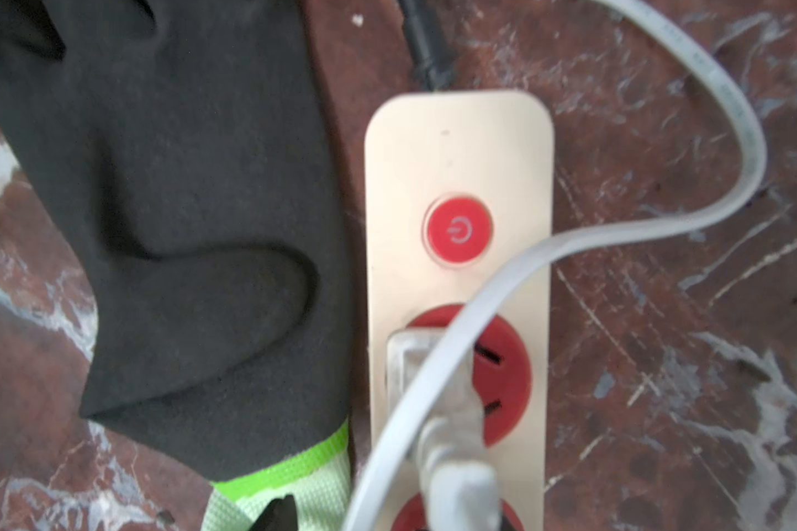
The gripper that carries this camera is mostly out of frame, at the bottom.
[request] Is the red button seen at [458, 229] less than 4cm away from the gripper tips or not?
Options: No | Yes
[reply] No
